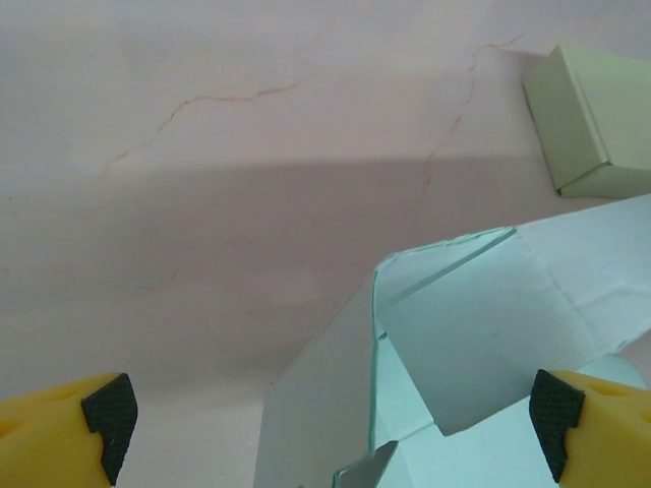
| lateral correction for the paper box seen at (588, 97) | right |
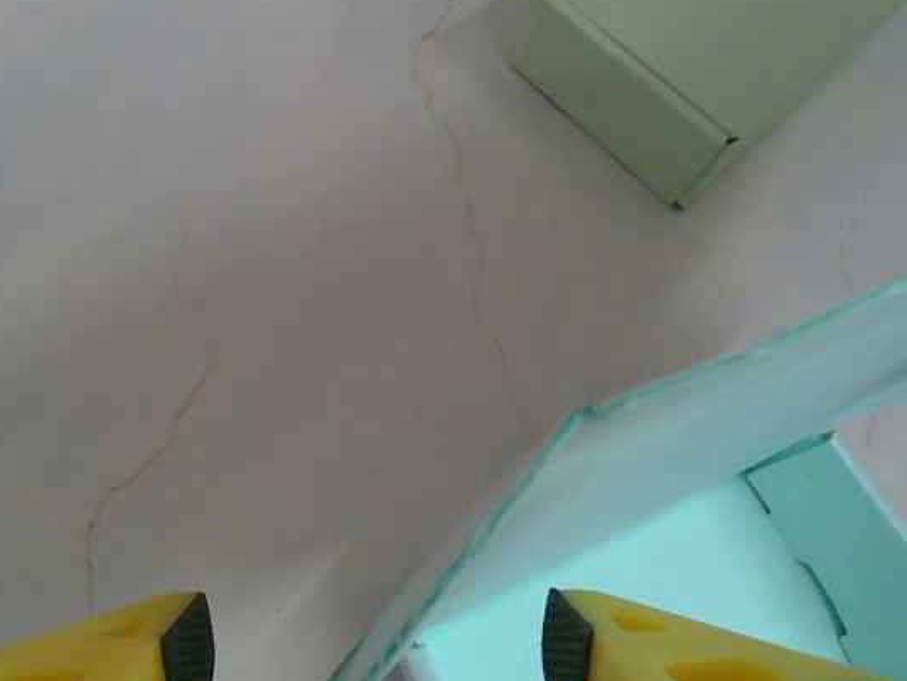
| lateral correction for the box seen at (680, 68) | right |
